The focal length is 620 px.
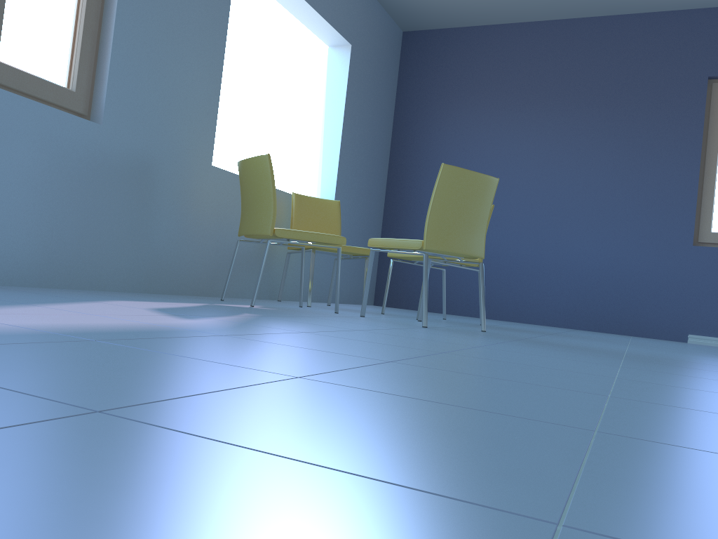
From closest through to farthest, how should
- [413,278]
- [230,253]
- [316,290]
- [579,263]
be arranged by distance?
[230,253]
[316,290]
[579,263]
[413,278]

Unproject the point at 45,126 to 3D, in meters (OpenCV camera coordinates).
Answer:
(-1.22, -0.56, 2.43)

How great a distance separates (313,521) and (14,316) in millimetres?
1155

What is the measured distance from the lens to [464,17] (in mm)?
5232

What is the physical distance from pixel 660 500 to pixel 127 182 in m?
2.76

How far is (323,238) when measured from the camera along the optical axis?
2989 mm

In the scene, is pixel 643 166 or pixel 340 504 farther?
pixel 643 166

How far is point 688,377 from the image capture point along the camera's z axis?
61.0 inches

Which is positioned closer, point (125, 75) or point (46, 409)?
point (46, 409)

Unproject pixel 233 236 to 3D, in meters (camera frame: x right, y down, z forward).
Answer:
(-0.72, -0.19, 3.60)

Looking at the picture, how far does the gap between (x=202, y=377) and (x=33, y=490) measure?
0.43 m

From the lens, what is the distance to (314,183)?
4794 mm

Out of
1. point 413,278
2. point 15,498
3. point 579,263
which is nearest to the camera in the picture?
point 15,498

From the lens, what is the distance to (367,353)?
1.30 metres

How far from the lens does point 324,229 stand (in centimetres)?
401

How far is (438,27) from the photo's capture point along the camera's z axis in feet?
18.0

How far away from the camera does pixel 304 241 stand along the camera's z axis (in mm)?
2986

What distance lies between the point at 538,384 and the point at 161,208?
2394 millimetres

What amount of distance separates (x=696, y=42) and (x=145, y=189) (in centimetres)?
415

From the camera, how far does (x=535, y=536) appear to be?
1.18ft

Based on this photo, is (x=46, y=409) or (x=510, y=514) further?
(x=46, y=409)

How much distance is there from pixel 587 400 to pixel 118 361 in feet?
2.25

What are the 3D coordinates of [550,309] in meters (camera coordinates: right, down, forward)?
(1.52, 0.32, 4.95)
